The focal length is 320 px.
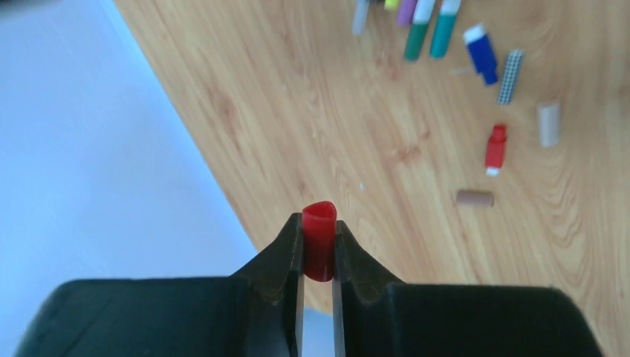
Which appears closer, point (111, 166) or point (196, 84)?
point (196, 84)

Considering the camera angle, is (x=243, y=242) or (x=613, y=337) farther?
(x=243, y=242)

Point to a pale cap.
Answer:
(548, 124)

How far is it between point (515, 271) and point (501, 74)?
0.636ft

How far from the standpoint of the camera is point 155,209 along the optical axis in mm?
575

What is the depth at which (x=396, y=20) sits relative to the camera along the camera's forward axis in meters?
0.254

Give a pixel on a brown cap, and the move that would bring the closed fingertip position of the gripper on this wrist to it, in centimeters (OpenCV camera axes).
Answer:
(475, 197), offset (14.1, -0.4, 13.9)

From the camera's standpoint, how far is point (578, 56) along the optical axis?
7.78 inches

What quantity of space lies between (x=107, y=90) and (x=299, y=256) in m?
0.586

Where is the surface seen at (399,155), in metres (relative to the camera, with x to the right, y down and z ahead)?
(0.079, -0.027, 0.323)

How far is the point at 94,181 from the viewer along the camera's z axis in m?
0.514

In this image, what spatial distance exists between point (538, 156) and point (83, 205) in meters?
0.603

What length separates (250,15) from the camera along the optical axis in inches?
13.64

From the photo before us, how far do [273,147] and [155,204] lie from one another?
28.0 cm

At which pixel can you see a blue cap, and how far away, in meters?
[481, 53], 0.219 meters

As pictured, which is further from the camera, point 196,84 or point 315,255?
point 196,84

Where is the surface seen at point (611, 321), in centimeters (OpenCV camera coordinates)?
(25.2, 12.1, 27.5)

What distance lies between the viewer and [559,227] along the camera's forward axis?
260 mm

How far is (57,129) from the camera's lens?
483 mm

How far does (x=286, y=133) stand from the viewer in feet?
1.359

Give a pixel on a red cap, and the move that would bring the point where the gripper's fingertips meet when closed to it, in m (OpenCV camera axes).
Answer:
(320, 239), offset (0.001, 0.002, -0.033)
